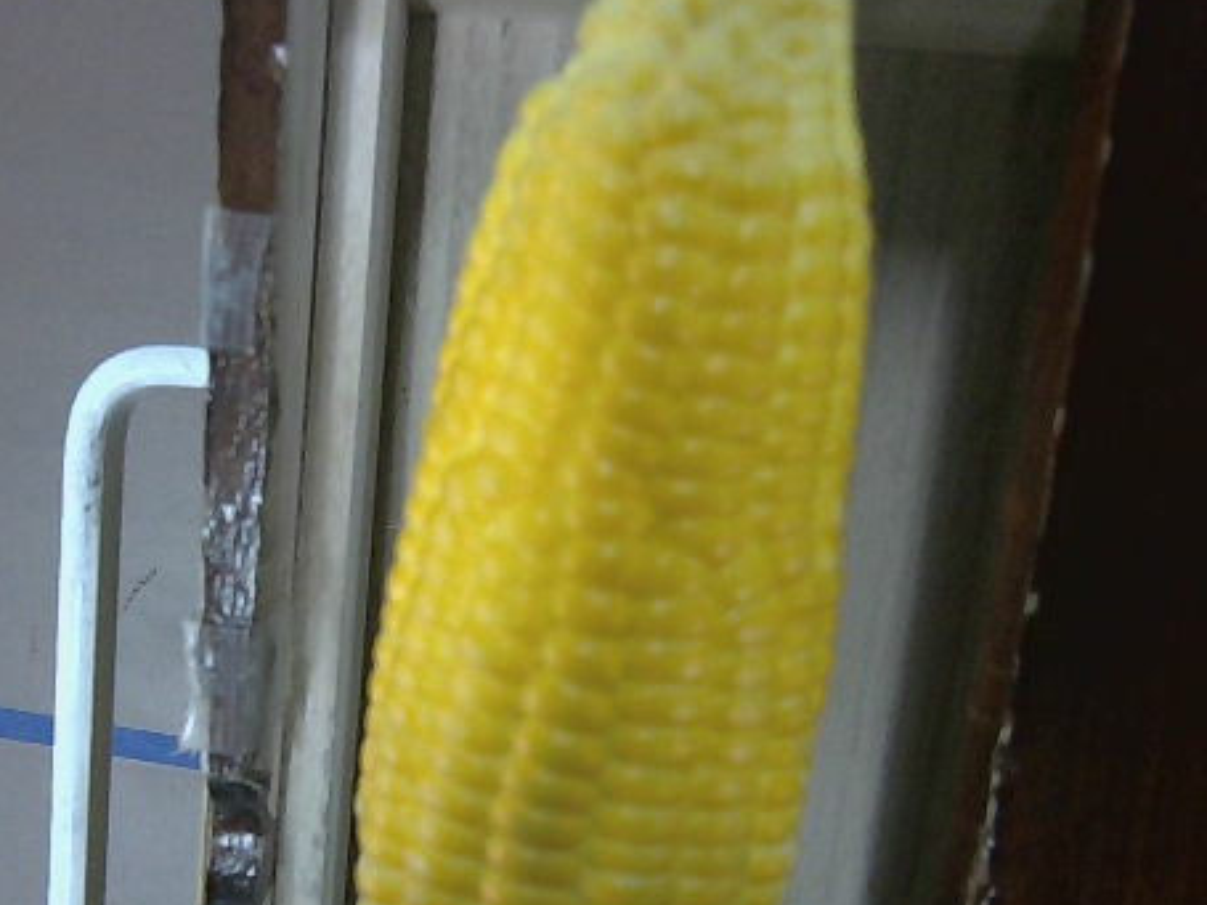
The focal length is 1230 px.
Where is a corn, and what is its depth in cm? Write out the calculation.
Location: (606, 651)
Edge pixels: (407, 521), (840, 583)
Span in the image = sqrt((840 - 407)**2 + (583 - 521)**2) = 437 px
Real span ~ 4.3 cm
Distance = focal length * real span / span in the image = 1230 * 4.3 / 437 = 12.1 cm
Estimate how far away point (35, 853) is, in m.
0.383
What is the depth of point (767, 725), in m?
0.120
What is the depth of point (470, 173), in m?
0.165
